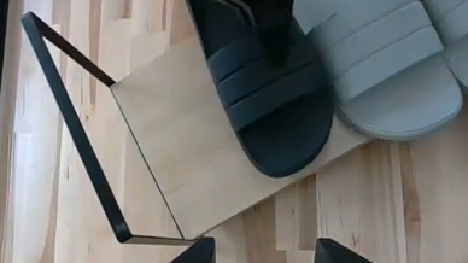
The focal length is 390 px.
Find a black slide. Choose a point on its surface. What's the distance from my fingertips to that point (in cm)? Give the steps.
Where the fingertips would meet: pixel (273, 258), depth: about 11.0 cm
Black slide: pixel (267, 71), depth: about 31.2 cm
Ahead = object depth - fingertip depth = 31.2 - 11.0 = 20.2 cm
Right of the fingertips: about 1.4 cm
Down from the fingertips: about -11.4 cm
Straight-line distance = sqrt(ahead^2 + right^2 + down^2) = sqrt(20.2^2 + 1.4^2 + (-11.4)^2) = 23.2 cm
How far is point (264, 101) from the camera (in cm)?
31.6
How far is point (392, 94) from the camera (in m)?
0.35
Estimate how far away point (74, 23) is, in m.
0.51
